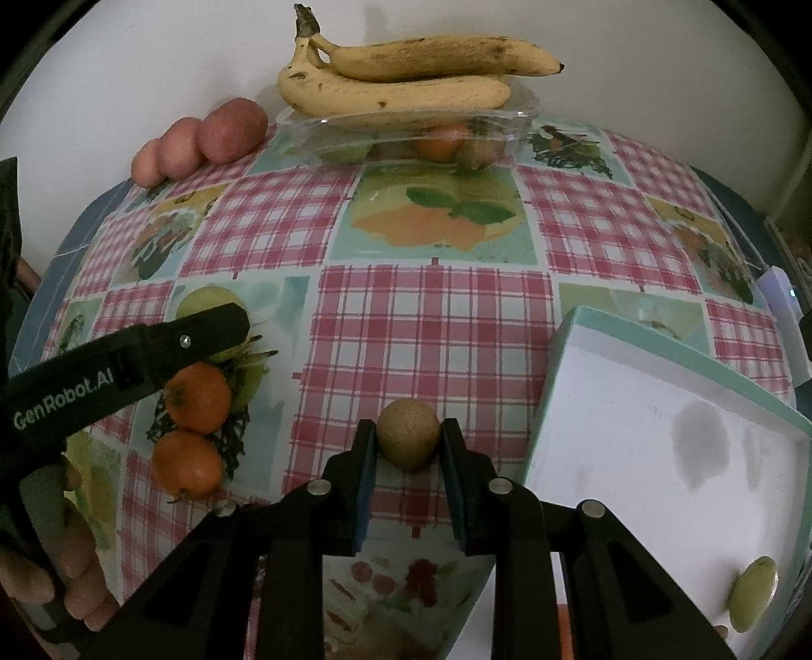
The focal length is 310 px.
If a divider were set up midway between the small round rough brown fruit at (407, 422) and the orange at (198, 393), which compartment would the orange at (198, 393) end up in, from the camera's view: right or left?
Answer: left
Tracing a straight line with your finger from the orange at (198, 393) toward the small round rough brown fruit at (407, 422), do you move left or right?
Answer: right
